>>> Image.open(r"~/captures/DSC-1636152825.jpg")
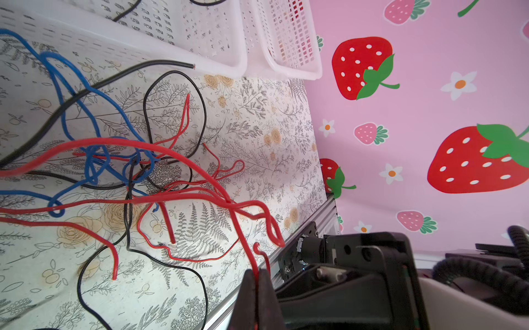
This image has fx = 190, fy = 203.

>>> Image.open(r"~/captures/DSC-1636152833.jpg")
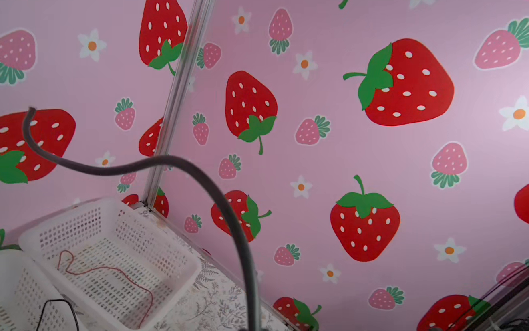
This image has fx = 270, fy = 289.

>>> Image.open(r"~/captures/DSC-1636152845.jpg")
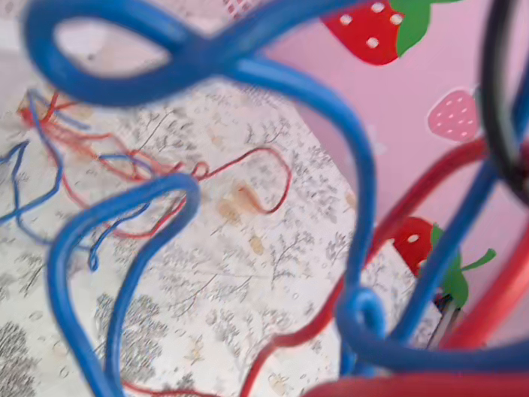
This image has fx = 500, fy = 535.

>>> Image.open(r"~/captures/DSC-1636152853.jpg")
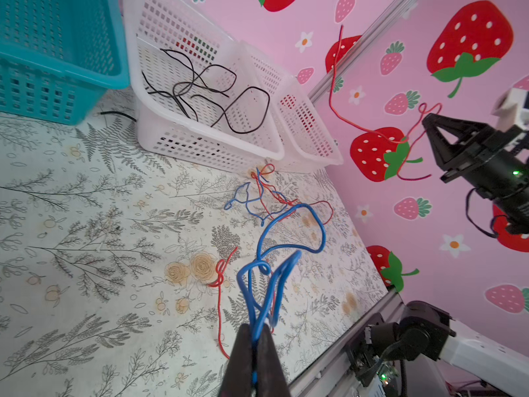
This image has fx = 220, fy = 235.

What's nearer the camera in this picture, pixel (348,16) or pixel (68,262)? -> In this photo, of pixel (348,16) and pixel (68,262), the one closer to the camera is pixel (68,262).
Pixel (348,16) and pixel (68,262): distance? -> Pixel (348,16) and pixel (68,262) are 90.5 cm apart.
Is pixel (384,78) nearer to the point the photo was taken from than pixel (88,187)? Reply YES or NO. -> NO
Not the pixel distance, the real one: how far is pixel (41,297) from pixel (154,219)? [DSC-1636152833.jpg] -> Pixel (154,219) lies at a distance from pixel (41,297) of about 43.9 cm.
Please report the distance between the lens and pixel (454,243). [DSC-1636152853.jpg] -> The camera sees pixel (454,243) at a depth of 63.8 cm.
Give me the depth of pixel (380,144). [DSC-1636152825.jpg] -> Pixel (380,144) is at a depth of 59.4 cm.
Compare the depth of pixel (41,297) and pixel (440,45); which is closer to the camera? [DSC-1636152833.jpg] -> Of pixel (41,297) and pixel (440,45), the lower depth value goes to pixel (41,297).
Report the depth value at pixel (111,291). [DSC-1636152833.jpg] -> By my estimate, pixel (111,291) is 63.6 cm from the camera.
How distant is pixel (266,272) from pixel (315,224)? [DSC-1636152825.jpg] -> From pixel (315,224) to pixel (266,272) it is 53.6 cm.
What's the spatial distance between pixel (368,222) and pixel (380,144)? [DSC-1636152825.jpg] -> The estimated distance from pixel (380,144) to pixel (368,222) is 26.2 cm.
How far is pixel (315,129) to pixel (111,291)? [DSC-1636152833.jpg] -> The Euclidean distance from pixel (315,129) to pixel (111,291) measures 64.4 cm.
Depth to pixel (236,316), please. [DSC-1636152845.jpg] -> Pixel (236,316) has a depth from the camera of 39.6 cm.
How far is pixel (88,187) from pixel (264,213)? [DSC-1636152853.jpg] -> Taking depth into account, pixel (88,187) and pixel (264,213) are 29.9 cm apart.
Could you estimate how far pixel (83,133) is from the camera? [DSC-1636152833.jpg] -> The distance from the camera to pixel (83,133) comes out to 65.9 cm.
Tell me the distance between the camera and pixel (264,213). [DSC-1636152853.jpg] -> The estimated depth of pixel (264,213) from the camera is 46.5 cm.
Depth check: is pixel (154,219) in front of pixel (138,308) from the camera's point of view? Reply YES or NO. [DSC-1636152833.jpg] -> NO
